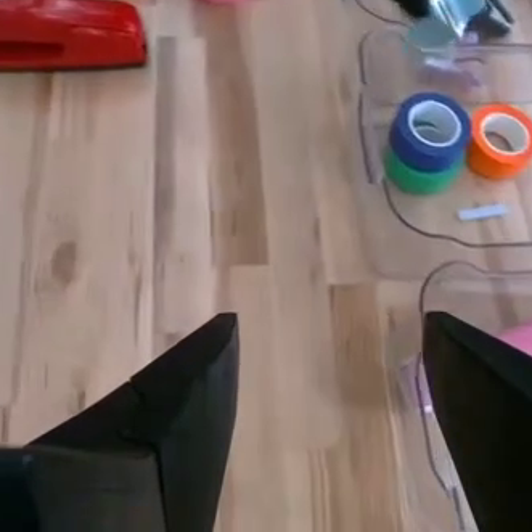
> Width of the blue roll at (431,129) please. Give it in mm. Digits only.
62
